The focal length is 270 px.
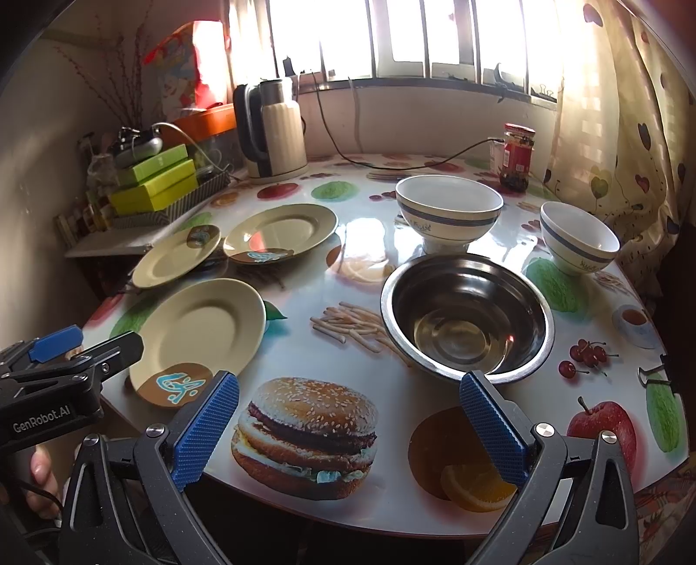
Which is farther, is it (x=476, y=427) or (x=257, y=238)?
(x=257, y=238)

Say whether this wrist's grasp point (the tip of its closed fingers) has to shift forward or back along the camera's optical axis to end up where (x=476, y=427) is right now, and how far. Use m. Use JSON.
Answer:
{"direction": "back", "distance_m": 0.044}

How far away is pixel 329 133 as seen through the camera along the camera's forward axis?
65.7 cm

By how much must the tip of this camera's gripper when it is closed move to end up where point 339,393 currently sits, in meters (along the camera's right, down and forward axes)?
(-0.006, 0.030, 0.043)

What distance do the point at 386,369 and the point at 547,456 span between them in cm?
13.9

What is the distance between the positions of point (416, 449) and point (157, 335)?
252 millimetres

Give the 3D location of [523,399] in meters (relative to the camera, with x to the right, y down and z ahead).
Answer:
(0.124, 0.073, 0.148)

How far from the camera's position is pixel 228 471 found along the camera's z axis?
132 millimetres

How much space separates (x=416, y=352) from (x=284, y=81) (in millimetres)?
585

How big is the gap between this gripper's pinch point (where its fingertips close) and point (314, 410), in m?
0.06

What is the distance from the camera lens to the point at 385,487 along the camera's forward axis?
0.12m

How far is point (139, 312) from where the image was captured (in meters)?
0.26

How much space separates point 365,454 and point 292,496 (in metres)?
0.05

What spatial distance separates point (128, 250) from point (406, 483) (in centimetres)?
62.2

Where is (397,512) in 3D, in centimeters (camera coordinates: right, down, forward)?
(2.8, 12.1, 11.0)

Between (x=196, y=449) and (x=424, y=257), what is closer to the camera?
(x=196, y=449)

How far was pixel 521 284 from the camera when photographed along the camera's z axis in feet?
0.59

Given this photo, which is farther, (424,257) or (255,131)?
(255,131)

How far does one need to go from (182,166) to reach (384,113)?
531mm

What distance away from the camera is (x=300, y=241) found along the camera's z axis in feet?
1.01

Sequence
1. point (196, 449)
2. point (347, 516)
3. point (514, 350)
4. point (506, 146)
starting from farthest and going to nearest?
1. point (506, 146)
2. point (514, 350)
3. point (347, 516)
4. point (196, 449)

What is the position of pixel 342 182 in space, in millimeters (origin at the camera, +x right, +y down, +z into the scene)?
(-9, -216, 480)

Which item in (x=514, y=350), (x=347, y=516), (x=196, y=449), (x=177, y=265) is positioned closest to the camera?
(x=196, y=449)

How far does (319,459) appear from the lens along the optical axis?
5.47 inches

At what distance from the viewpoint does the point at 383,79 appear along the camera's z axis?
0.53 meters

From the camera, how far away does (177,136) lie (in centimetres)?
49.7

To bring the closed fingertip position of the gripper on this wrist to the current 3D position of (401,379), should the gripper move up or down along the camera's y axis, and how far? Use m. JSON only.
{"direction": "down", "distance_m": 0.022}
